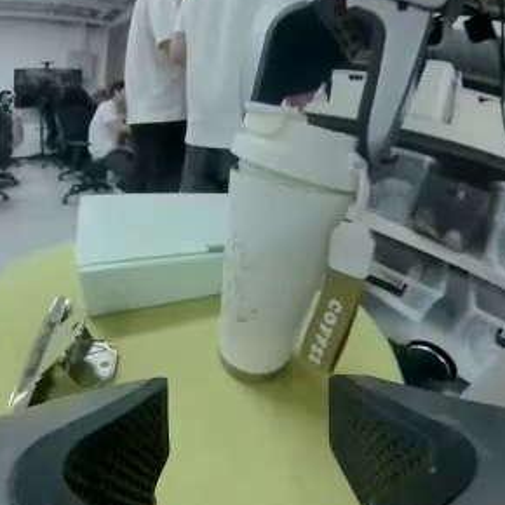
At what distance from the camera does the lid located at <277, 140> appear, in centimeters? The range from the camera to the lid located at <277, 140> is 12.7 cm.
